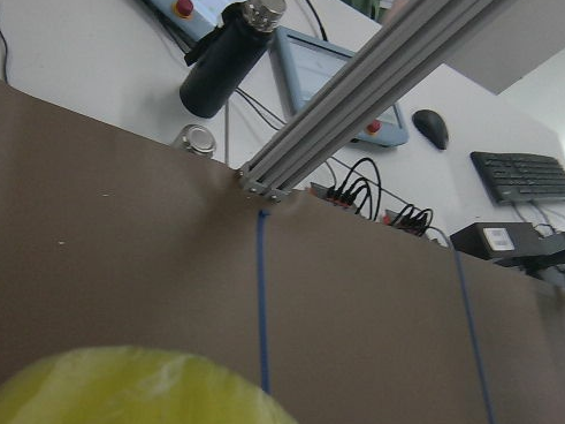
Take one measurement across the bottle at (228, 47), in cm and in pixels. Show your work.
Actual size ≈ 7.4 cm
Edges: (210, 33), (252, 66)
Size in pixels = √((252 - 210)² + (66 - 33)²) = 53 px
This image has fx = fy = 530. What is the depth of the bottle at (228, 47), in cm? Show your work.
Distance from the camera = focal length × actual size / size in pixels = 530 × 7.4 / 53 = 74.0 cm
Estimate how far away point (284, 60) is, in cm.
103.3
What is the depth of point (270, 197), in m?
0.718
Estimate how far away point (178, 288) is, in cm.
59.2
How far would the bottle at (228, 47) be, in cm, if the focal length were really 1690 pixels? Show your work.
Distance from the camera = focal length × actual size / size in pixels = 1690 × 7.4 / 53 = 236.0 cm
